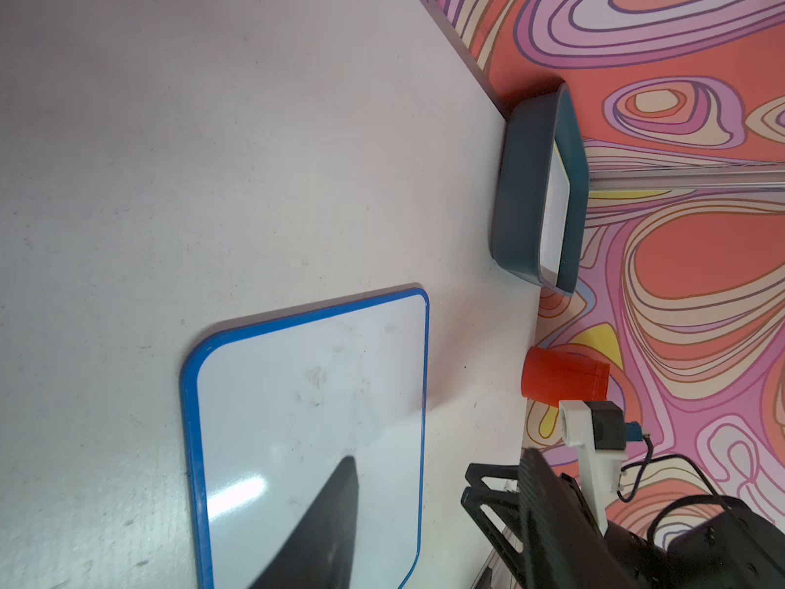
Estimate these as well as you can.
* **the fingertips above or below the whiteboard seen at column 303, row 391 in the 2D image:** below
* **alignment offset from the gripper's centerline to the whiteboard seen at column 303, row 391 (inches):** left 3.2, down 2.6
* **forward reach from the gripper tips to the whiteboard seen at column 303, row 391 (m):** 0.103
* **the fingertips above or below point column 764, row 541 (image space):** above
